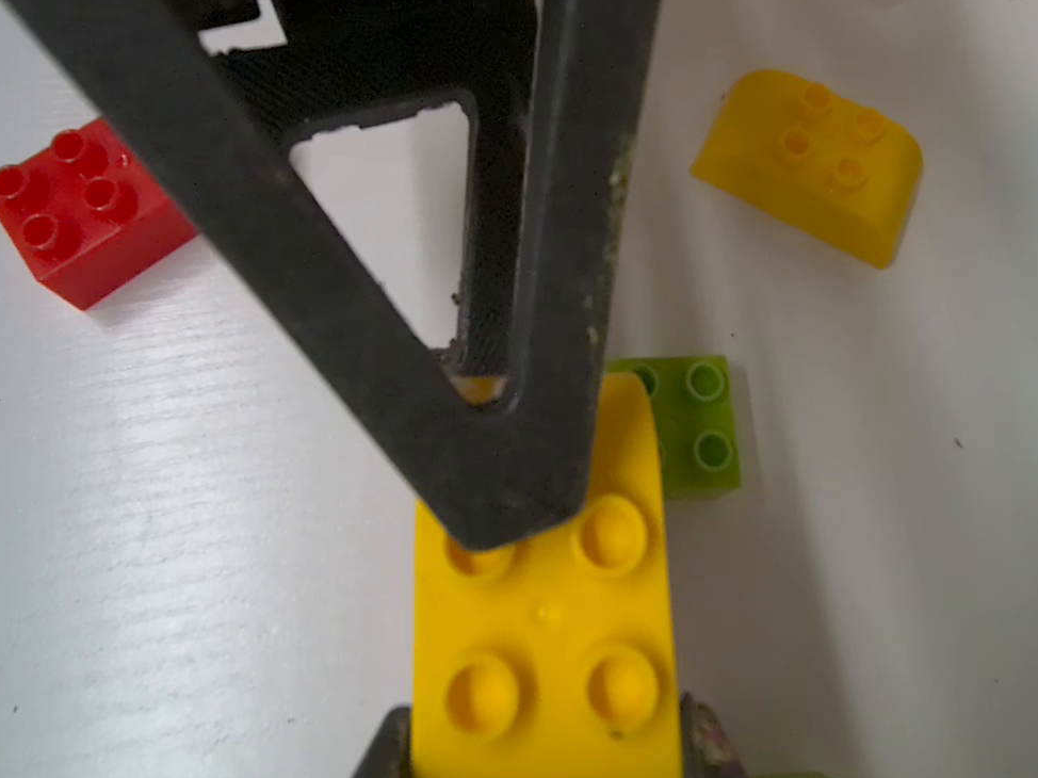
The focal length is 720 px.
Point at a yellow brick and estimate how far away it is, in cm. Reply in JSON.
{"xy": [545, 644], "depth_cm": 8.7}
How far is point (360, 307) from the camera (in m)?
0.066
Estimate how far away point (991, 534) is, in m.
0.190
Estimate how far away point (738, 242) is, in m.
0.210
